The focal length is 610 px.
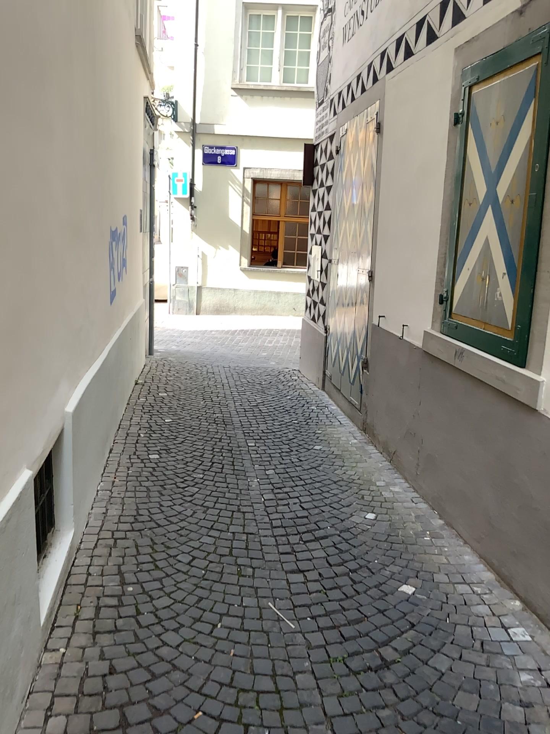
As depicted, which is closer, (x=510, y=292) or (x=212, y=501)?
(x=510, y=292)

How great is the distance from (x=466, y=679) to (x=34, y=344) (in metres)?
2.04

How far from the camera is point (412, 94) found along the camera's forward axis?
162 inches

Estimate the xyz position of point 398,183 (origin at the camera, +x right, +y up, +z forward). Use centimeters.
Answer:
(89, 126, 438)

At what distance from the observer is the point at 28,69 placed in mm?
2080

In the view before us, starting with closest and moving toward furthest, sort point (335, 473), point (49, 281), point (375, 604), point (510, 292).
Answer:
point (49, 281), point (375, 604), point (510, 292), point (335, 473)

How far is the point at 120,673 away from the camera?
7.25 feet

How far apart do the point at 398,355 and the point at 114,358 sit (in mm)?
2169

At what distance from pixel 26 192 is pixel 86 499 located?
189 centimetres

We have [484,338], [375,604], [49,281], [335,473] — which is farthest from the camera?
[335,473]

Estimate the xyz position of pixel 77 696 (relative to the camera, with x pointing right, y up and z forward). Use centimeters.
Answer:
(-67, -115, 208)

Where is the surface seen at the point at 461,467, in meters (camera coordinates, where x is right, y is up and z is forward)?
(1.05, -0.61, 3.43)

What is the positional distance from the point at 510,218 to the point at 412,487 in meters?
1.95

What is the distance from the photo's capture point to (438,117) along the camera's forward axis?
12.3ft

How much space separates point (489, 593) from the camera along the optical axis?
287cm

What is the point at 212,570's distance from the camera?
2.99m

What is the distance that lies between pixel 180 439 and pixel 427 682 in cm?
297

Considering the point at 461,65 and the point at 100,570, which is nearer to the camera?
the point at 100,570

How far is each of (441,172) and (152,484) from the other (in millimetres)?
2675

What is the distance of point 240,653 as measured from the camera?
2.39 m

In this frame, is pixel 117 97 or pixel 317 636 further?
pixel 117 97

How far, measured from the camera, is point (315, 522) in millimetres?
3600

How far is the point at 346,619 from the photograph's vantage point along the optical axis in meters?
2.66
